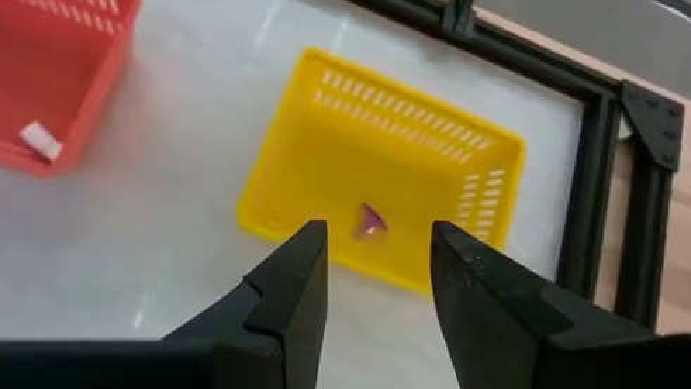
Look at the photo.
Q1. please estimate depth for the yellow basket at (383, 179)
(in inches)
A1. 12.7 inches

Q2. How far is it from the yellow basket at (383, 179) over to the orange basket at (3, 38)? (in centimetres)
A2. 25.9 centimetres

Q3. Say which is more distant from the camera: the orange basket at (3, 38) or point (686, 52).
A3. Point (686, 52)

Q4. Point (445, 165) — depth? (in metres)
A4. 0.331 metres

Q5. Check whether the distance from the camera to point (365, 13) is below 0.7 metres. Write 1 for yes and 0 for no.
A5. 1

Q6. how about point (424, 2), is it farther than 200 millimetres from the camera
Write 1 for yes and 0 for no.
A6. 1

